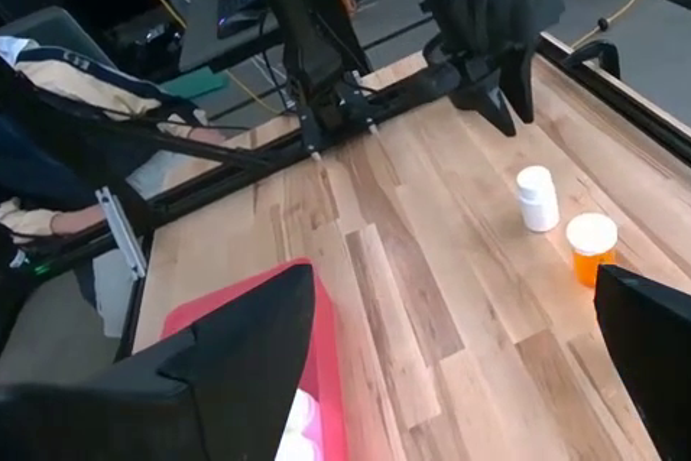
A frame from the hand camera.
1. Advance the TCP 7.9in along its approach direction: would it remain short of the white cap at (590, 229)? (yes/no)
Yes.
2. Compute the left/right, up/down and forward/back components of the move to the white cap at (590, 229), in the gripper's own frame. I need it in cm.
15.1cm to the right, 12.3cm down and 30.6cm forward.
